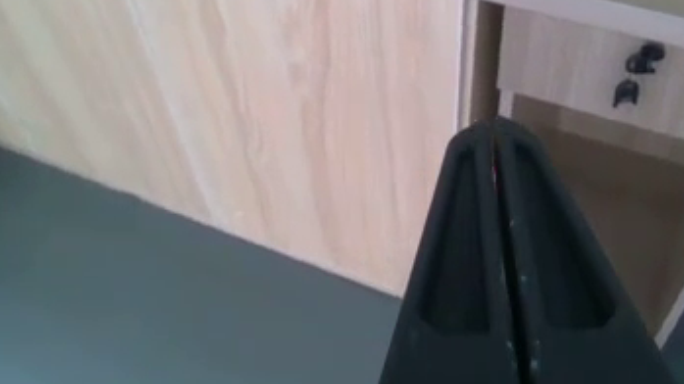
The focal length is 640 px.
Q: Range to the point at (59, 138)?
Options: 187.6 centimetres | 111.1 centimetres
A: 111.1 centimetres
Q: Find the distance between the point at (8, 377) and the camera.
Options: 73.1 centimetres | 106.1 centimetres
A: 106.1 centimetres
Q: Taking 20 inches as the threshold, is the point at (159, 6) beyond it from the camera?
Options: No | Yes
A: Yes
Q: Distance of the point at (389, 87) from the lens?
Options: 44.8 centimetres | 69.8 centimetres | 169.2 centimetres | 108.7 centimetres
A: 69.8 centimetres
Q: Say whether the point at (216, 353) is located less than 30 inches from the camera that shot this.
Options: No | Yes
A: No
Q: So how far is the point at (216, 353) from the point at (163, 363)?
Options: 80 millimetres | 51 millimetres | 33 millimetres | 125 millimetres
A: 80 millimetres
